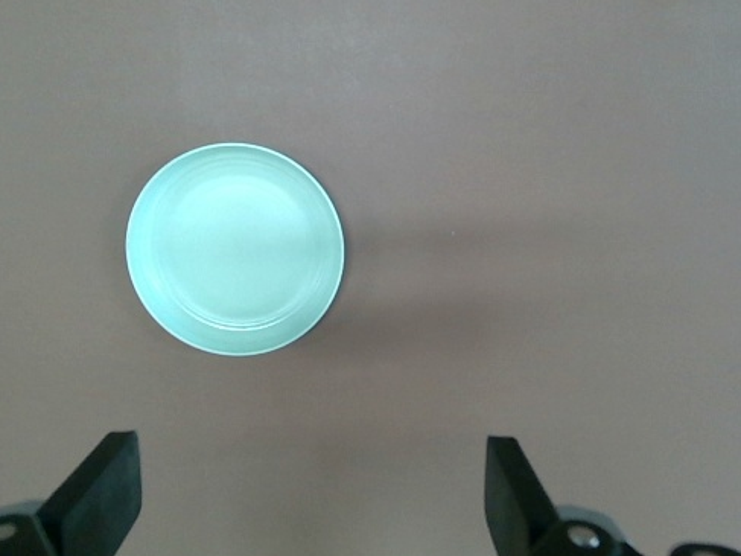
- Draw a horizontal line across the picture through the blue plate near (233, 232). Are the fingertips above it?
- no
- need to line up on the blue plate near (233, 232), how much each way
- 101 millimeters left / 16 millimeters up
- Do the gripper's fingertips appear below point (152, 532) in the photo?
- no
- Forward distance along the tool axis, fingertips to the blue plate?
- ~395 millimeters
